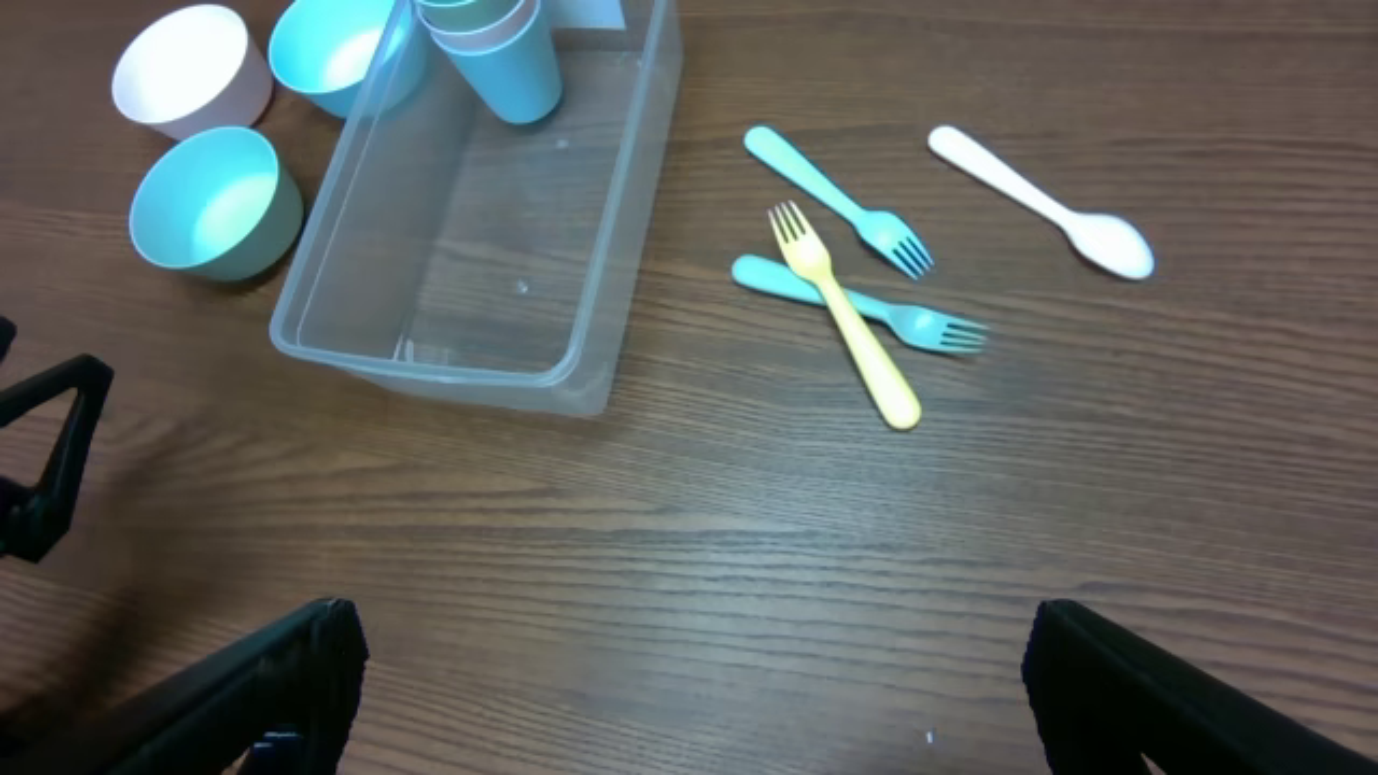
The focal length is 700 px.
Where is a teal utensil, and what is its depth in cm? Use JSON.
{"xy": [877, 224], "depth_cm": 44.2}
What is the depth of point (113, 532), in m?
0.478
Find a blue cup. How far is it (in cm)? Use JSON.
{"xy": [218, 201], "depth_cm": 55.6}
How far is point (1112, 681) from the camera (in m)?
0.075
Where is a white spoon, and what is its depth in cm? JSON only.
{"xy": [1107, 240], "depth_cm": 41.3}
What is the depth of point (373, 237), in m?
0.450
